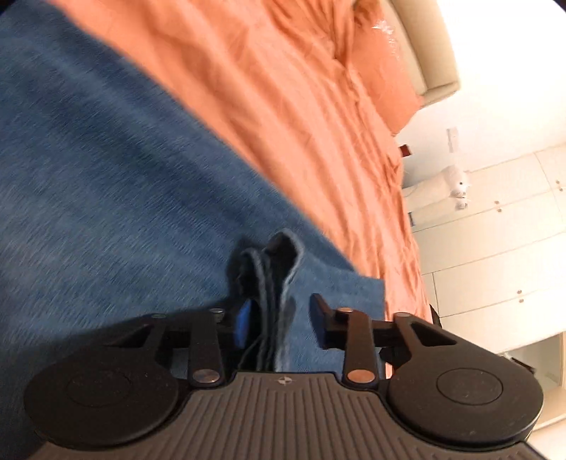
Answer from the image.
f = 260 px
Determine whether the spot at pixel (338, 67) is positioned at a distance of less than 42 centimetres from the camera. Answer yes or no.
No.
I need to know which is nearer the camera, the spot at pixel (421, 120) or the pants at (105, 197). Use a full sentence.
The nearer to the camera, of the spot at pixel (421, 120) and the pants at (105, 197), is the pants at (105, 197).
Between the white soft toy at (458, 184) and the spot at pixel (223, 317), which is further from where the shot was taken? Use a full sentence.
For the spot at pixel (223, 317) versus the white soft toy at (458, 184), the deeper object is the white soft toy at (458, 184).
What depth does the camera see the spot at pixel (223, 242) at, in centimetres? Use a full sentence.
The distance between the lens and the spot at pixel (223, 242) is 14.8 centimetres.
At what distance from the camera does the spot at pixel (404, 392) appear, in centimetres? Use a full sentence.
The scene depth at the spot at pixel (404, 392) is 5.0 centimetres.
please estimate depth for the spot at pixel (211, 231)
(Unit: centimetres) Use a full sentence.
From the lens, the spot at pixel (211, 231) is about 14.3 centimetres away.
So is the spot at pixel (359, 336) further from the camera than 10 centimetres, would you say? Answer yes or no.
No.
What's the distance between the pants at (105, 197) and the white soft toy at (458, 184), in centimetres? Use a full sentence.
A string stretched from the pants at (105, 197) to the white soft toy at (458, 184) would measure 202.2 centimetres.
